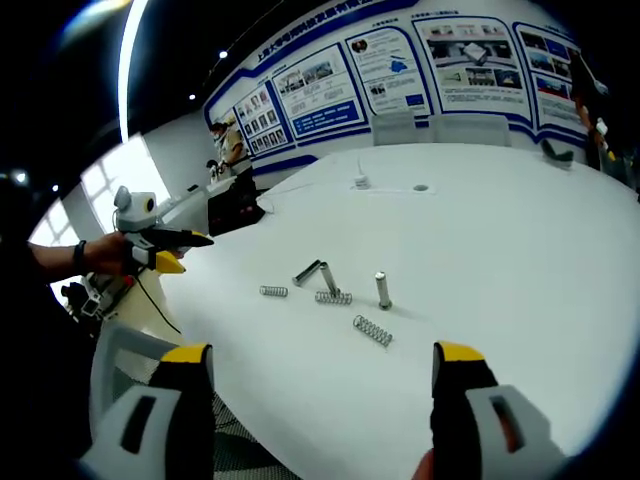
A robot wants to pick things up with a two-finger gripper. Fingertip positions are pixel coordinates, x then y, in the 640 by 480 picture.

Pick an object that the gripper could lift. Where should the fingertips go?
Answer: [[318, 284], [342, 279]]

